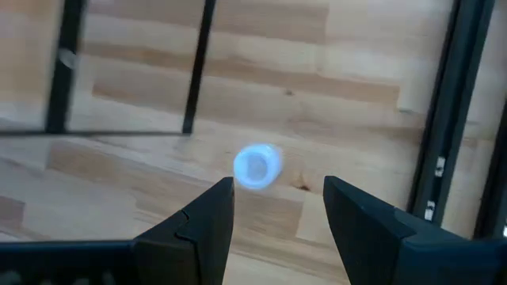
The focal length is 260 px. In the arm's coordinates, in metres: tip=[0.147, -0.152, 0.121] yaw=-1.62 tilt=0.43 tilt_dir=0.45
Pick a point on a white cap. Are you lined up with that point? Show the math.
White cap: pixel (257, 161)
Going straight down, the gripper lands at: (301, 165)
Error right in the picture: about -0.027 m
Error up in the picture: about 0.007 m
Picture right, in the arm's axes = (cos(yaw), sin(yaw)) = (cos(-1.62), sin(-1.62)) = (-0.049, -0.999)
Picture up, in the arm's axes = (-sin(yaw), cos(yaw)) = (0.999, -0.049)
Move = error right * picture right + error up * picture up = -0.027 * (-0.049, -0.999) + 0.007 * (0.999, -0.049) = (0.008, 0.027) m
Target = tip + move = (0.147, -0.152) + (0.008, 0.027) = (0.155, -0.125) m
Length of the move = sqrt(0.008^2 + 0.027^2) = 0.028 m
Lined up (within 0.02 m)? 0.028 >= 0.02, so no
